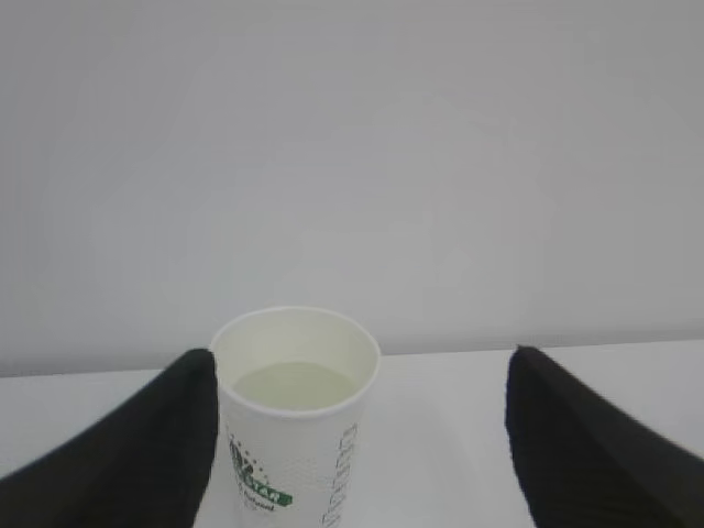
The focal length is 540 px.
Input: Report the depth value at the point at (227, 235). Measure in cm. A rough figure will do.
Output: 41
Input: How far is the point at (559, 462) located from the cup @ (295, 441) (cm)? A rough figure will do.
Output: 16
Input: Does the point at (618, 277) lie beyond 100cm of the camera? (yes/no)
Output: no
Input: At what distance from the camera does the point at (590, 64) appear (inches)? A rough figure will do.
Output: 15
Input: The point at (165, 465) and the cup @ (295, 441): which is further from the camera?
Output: cup @ (295, 441)
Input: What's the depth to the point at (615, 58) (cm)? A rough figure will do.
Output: 39
